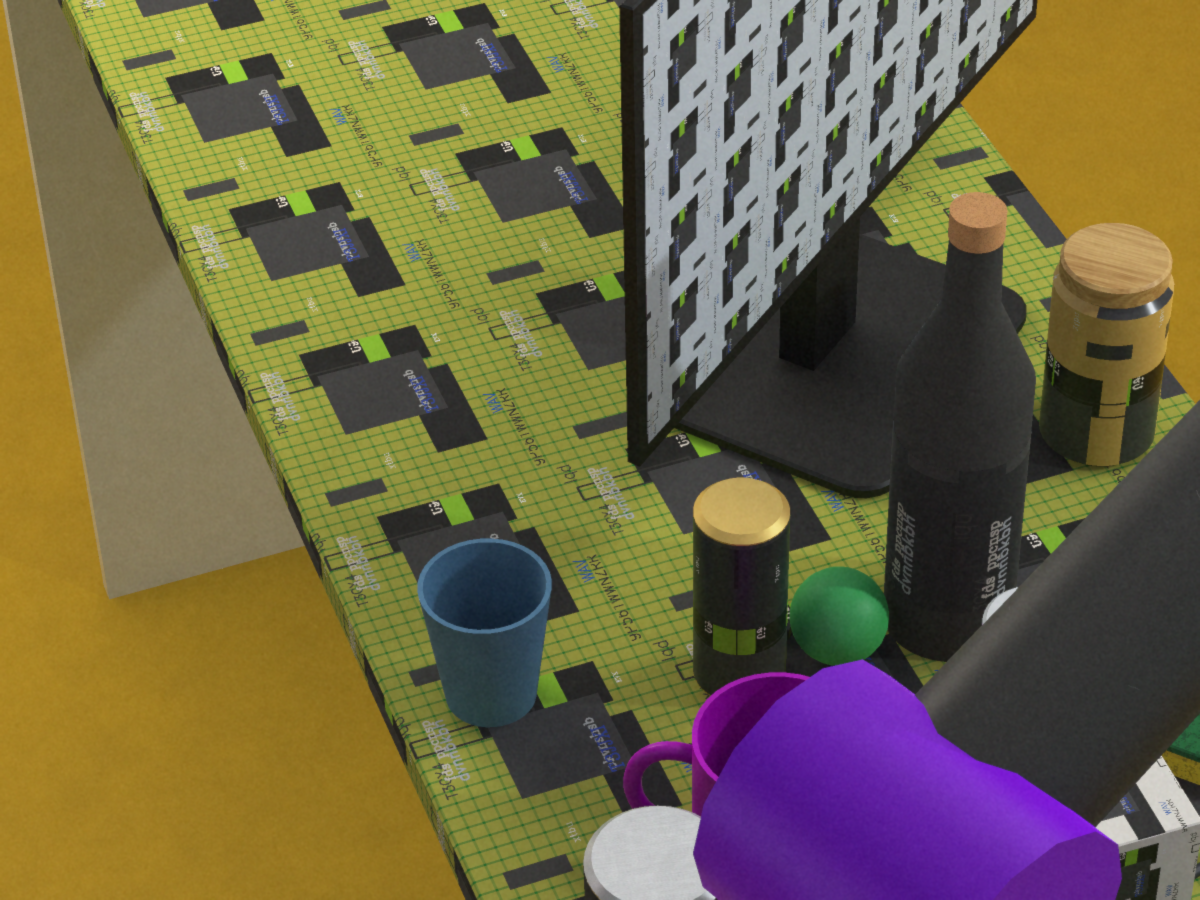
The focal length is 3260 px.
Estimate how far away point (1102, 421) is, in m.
1.96
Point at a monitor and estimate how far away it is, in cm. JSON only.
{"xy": [778, 214], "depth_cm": 188.3}
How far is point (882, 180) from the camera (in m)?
2.01
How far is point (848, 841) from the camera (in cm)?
98.2
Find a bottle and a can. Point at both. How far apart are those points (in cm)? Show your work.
Bottle: pixel (959, 447), depth ≈ 176.4 cm
Can: pixel (739, 582), depth ≈ 178.5 cm
Gap across the image ≈ 13.9 cm
Depth gap = 178.5 − 176.4 = 2.1 cm
Straight-line distance = √(gap across the image² + depth gap²) = √(13.9² + 2.1²) = 14.1 cm
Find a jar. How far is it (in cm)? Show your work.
Pixel: (1106, 344)
Edges: (1093, 465), (1120, 223)
Size in pixels = √((1120 − 1093)² + (465 − 223)²) = 244 px
True size ≈ 15.1 cm
Depth = focal length × true size ÷ size in pixels = 3260 × 15.1 ÷ 244 = 201.7 cm
